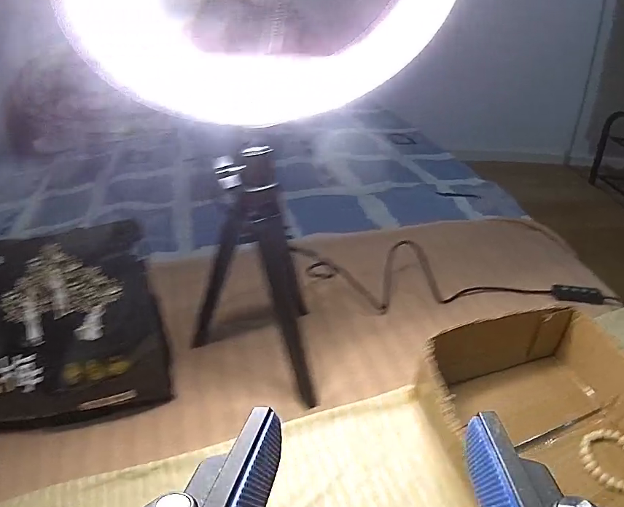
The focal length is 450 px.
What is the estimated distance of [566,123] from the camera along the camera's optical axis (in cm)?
183.1

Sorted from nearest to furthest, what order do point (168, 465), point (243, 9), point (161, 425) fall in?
point (243, 9), point (168, 465), point (161, 425)

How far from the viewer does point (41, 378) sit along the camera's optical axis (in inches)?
11.65

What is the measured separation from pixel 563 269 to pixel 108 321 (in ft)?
1.76

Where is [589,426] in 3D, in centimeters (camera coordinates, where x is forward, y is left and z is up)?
(30.5, -23.2, -14.3)

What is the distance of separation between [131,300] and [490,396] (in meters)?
0.29

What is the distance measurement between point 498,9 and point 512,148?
0.66 m

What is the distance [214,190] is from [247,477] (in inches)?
26.98

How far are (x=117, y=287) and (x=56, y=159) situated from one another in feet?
2.61

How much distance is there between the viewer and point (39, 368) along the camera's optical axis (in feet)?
0.97

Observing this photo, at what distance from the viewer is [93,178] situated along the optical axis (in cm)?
79.6

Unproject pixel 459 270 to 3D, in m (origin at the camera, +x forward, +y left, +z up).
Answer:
(0.515, -0.175, -0.019)

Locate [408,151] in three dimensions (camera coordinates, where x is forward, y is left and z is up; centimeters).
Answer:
(94.0, -20.3, 22.3)

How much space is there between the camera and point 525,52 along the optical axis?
1.61 meters

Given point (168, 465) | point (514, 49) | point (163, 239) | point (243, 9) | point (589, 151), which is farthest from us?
point (589, 151)

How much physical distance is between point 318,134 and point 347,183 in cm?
29.0

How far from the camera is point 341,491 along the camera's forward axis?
27.6 centimetres

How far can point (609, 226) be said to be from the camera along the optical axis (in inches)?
54.53

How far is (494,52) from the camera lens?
5.252ft

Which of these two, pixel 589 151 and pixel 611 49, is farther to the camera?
pixel 589 151

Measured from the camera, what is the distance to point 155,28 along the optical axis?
0.702 ft

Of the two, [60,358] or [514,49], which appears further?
[514,49]

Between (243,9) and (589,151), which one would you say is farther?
(589,151)
